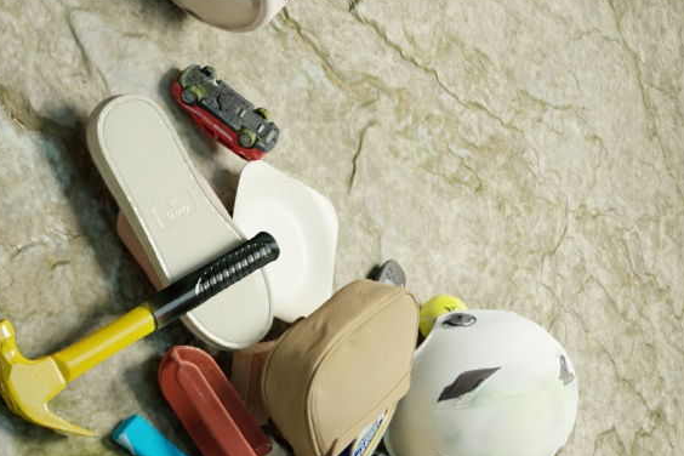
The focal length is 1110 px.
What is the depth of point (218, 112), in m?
1.119
